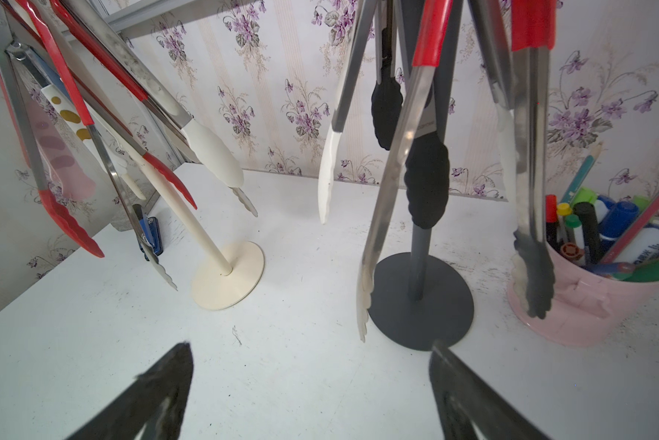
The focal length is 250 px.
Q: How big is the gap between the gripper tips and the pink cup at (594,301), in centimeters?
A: 29.2 centimeters, roughly.
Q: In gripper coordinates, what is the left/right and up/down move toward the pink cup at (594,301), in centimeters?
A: Go 26.0 centimeters to the right and 7.8 centimeters down.
